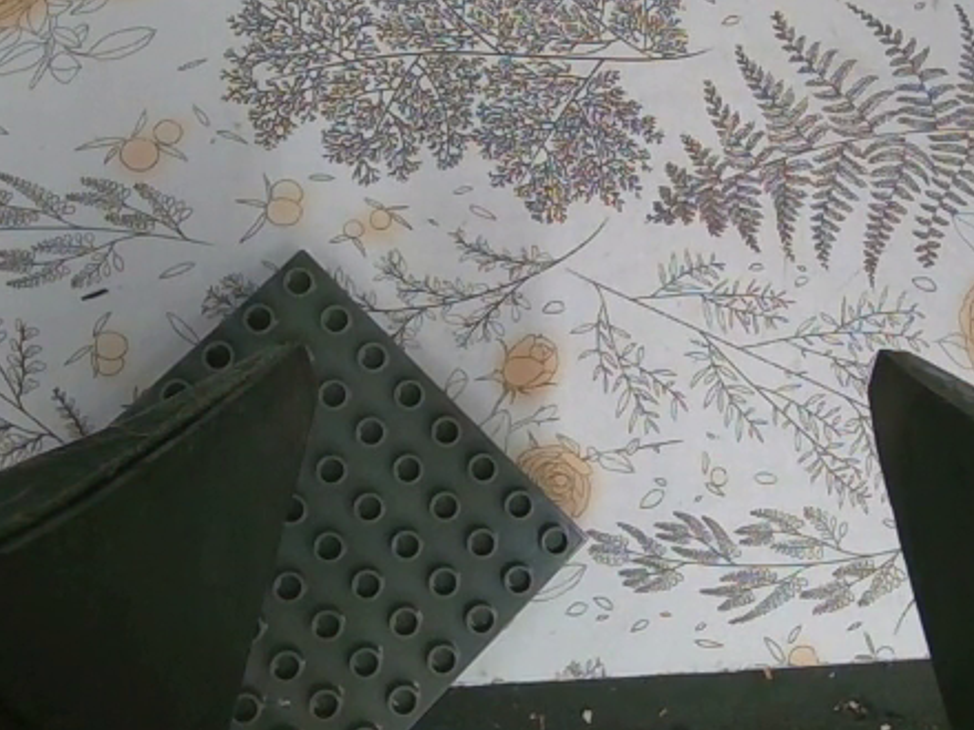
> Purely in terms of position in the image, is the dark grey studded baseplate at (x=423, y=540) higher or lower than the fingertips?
In the image, the dark grey studded baseplate at (x=423, y=540) appears lower than the fingertips.
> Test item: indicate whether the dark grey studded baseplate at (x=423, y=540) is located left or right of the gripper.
Easy: left.
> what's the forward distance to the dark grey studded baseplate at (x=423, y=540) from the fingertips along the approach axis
0.037 m or so.
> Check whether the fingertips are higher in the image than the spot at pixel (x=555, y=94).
No.
